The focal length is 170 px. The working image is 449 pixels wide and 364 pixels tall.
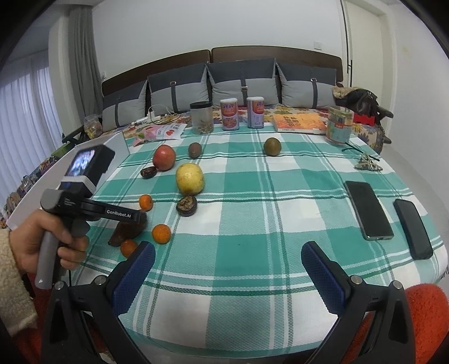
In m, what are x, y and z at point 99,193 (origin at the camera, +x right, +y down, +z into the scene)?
(-0.360, 0.001, 0.393)

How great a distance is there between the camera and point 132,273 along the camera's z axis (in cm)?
7.4

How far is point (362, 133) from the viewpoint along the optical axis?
88.2cm

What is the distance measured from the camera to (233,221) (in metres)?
0.284

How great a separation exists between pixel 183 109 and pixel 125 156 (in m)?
0.946

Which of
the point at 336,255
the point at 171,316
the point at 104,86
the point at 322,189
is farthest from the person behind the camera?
the point at 104,86

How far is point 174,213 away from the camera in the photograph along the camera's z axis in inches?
12.25

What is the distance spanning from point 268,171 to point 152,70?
163.0 cm

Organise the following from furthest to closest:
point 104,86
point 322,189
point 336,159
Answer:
1. point 104,86
2. point 336,159
3. point 322,189

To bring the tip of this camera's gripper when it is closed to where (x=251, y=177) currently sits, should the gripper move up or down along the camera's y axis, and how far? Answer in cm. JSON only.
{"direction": "up", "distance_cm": 6.9}

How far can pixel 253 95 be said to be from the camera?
1.217 m

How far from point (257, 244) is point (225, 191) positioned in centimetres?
13.9

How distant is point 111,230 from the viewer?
0.938 feet

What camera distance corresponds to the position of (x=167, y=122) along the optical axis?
3.704ft

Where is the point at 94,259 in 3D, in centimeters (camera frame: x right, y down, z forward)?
(-24.4, 12.2, 23.1)

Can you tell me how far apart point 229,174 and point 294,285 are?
276 millimetres

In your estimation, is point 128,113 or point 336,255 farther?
point 128,113

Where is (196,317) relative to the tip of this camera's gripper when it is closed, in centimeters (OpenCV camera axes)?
(-3.8, 11.4, 3.7)

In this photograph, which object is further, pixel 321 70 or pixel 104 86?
pixel 104 86

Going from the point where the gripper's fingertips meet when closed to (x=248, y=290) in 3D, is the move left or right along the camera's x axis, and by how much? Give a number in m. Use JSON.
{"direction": "right", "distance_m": 0.026}

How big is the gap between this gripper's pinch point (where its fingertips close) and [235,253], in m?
0.119

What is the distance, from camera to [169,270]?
0.219 metres

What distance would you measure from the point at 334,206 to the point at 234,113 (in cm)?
46.6

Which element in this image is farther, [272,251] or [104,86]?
[104,86]

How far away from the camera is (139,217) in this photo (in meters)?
0.223

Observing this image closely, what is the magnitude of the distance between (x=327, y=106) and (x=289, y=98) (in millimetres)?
356

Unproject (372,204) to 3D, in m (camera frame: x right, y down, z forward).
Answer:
(0.295, 0.025, 0.257)
